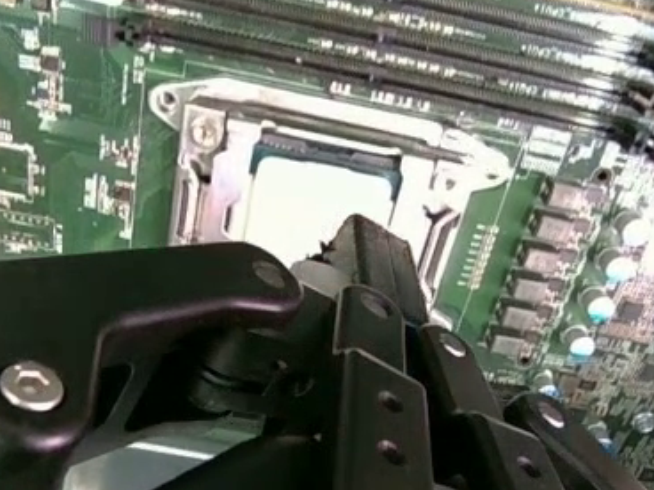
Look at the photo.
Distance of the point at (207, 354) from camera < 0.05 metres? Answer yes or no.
no
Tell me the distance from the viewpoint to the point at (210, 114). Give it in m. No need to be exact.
Somewhere near 0.20 metres.
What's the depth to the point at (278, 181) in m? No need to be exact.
It's roughly 0.20 metres from the lens.
